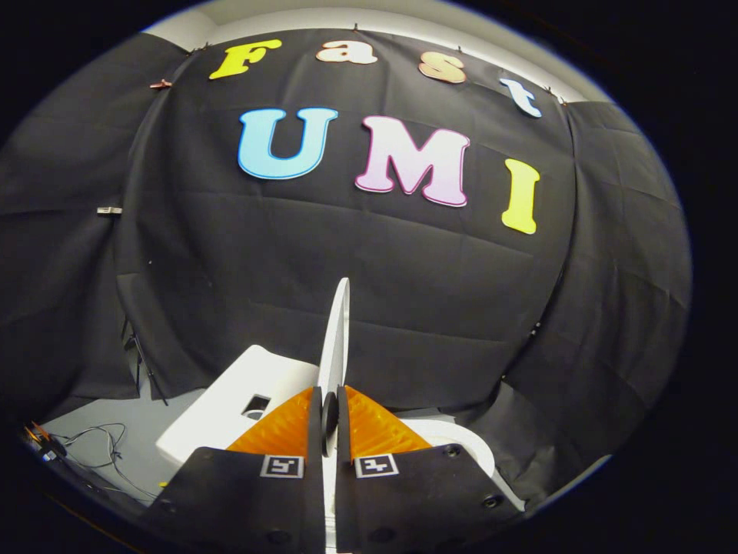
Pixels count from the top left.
**Question:** What depth does the camera see the spot at 307,131 at?
**Answer:** ~68.2 cm

**Question:** What's the range from the camera to the spot at 402,363?
**Answer:** ~96.8 cm

**Question:** Looking at this photo, what's the depth of the spot at 323,183?
**Answer:** ~74.5 cm

**Question:** I'd like the distance from the camera to the spot at 217,235.
**Answer:** ~74.8 cm

**Question:** Tell me the distance from the viewpoint to the spot at 239,175.
**Answer:** ~69.8 cm

**Question:** Say the depth of the spot at 245,129.
**Answer:** ~64.5 cm

**Question:** I'm wondering how far the spot at 245,129 is from the spot at 239,175.
**Answer:** ~21.1 cm

**Question:** At what distance from the camera does the spot at 254,315 appear?
**Answer:** ~85.7 cm

